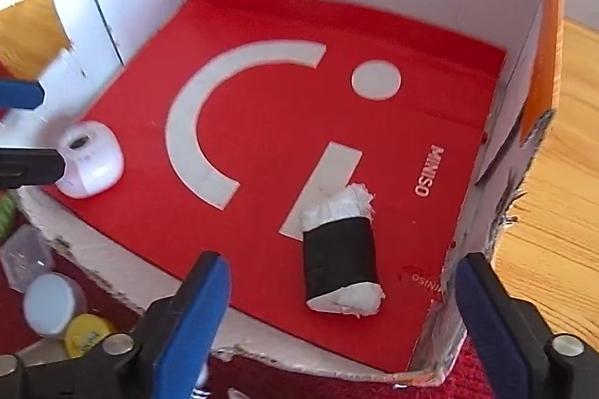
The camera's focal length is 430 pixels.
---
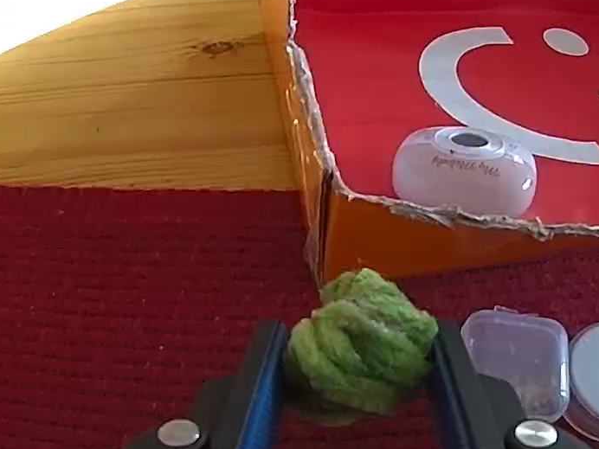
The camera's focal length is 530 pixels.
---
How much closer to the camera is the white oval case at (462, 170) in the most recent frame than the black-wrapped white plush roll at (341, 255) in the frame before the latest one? 2.5 centimetres
